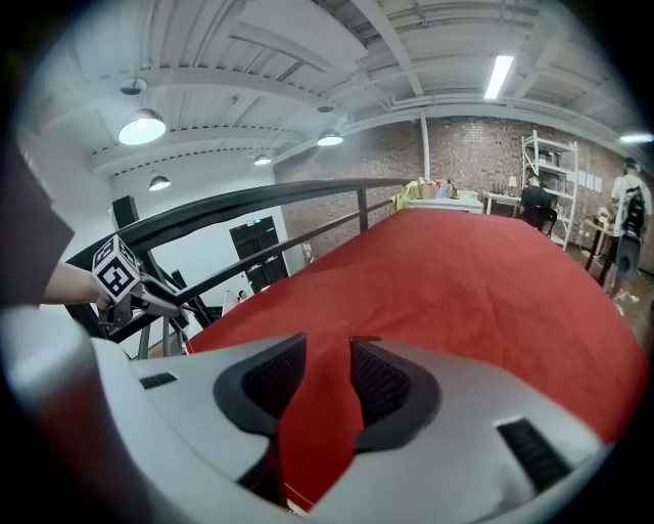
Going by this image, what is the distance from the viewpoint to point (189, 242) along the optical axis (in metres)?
3.679

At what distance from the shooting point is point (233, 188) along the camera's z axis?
15.069 ft

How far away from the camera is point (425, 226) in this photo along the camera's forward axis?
0.584 meters

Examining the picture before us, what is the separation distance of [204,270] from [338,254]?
5424mm

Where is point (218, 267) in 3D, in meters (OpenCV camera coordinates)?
(-3.686, 0.327, 4.551)

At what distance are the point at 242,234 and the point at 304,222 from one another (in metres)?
2.359

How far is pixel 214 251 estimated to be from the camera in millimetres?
4367

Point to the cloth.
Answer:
(321, 409)

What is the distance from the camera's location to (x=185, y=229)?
0.311 metres

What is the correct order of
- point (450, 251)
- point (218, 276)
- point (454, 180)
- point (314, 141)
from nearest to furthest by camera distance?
1. point (450, 251)
2. point (218, 276)
3. point (454, 180)
4. point (314, 141)

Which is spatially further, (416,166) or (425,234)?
(416,166)

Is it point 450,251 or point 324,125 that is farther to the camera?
point 324,125

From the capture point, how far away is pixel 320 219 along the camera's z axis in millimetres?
5338

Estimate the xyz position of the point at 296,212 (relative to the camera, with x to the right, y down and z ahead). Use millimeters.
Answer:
(-1238, -1817, 5960)

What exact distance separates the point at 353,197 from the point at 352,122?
6.512 ft

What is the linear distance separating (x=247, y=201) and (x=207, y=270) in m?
5.279

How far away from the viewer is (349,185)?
2.780ft

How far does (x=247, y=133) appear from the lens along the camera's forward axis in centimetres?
290.3
